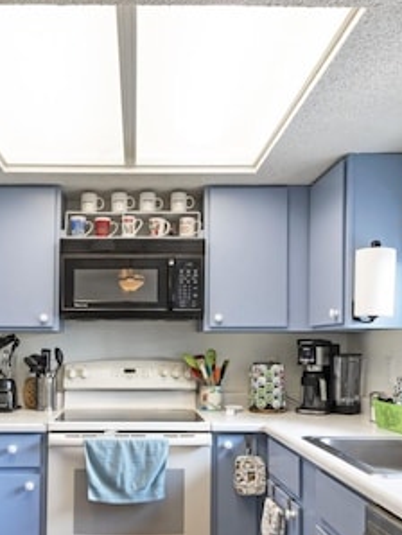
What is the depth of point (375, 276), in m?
2.232
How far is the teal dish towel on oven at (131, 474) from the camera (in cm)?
237.3
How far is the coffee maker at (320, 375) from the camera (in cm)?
281.6
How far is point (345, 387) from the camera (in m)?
2.770
